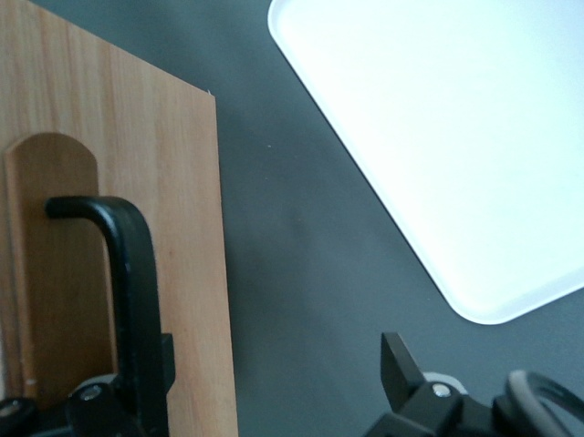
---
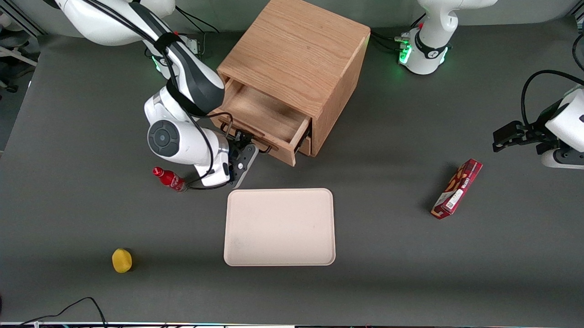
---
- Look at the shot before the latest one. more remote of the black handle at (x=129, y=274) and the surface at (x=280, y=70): surface at (x=280, y=70)
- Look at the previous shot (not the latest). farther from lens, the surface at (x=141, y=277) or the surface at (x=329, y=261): surface at (x=329, y=261)
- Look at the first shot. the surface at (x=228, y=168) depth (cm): 40.4
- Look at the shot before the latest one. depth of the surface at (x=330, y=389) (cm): 37.8
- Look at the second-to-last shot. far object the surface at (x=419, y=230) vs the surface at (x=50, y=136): surface at (x=419, y=230)
